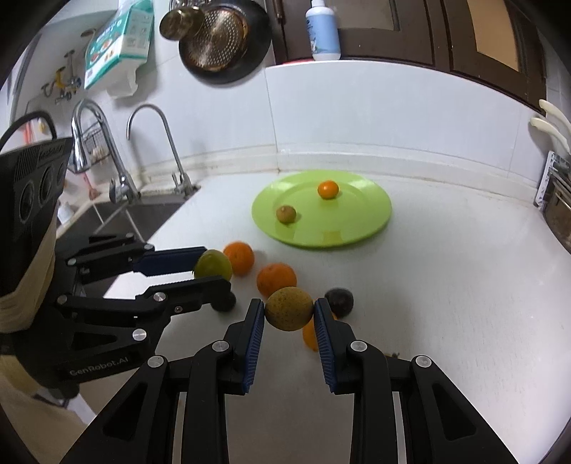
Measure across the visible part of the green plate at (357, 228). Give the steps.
Real size ≈ 21.2 cm
Edge pixels: (251, 209), (392, 209)
Apparent size = 392 - 251 = 141 px
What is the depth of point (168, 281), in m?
0.26
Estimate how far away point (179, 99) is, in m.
0.41
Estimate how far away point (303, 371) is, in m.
0.17
